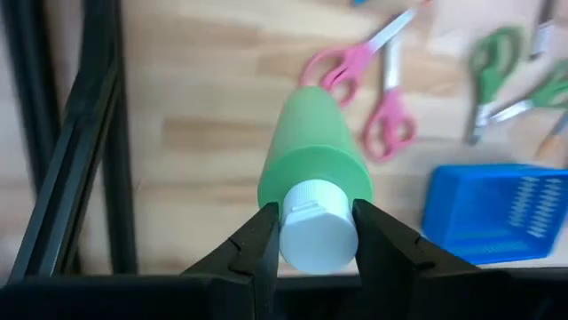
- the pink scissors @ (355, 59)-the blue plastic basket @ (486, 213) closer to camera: pink scissors
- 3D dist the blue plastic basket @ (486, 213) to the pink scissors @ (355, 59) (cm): 29
